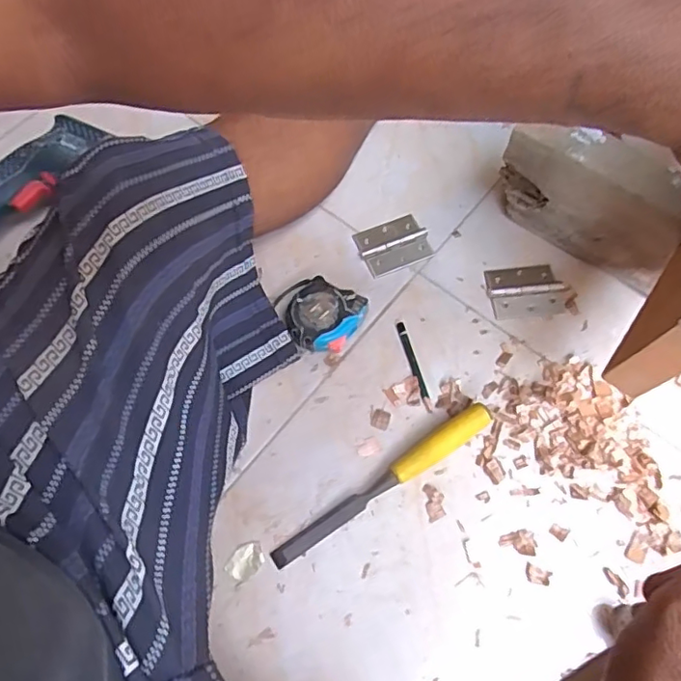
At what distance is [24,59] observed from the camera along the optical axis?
0.608 ft

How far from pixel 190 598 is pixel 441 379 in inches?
12.16

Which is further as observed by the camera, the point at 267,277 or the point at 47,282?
the point at 267,277

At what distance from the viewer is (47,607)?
0.927 ft

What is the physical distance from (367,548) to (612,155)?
44.2 centimetres

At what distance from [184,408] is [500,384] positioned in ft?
1.022

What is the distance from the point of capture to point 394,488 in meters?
0.537

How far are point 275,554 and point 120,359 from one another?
220 millimetres

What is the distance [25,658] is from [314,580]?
11.40 inches

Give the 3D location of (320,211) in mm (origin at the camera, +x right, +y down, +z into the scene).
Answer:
(-22, -145, 653)

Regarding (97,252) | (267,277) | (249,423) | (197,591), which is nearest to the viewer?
(197,591)

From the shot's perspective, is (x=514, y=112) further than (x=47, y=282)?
No

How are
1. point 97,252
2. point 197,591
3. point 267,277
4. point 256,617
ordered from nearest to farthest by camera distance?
point 197,591
point 97,252
point 256,617
point 267,277

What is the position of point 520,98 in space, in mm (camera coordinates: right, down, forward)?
(62, -83, 199)

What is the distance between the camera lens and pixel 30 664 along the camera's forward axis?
24.7 centimetres

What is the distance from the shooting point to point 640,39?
0.581 ft

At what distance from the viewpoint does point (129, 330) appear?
0.434m

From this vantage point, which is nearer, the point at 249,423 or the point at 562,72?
the point at 562,72

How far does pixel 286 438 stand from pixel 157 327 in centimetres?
17.4

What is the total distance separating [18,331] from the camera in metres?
0.419

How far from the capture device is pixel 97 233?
0.441 metres

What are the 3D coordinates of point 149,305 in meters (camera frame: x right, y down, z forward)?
(-0.148, -0.027, 0.447)

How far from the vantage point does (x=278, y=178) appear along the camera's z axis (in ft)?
1.832
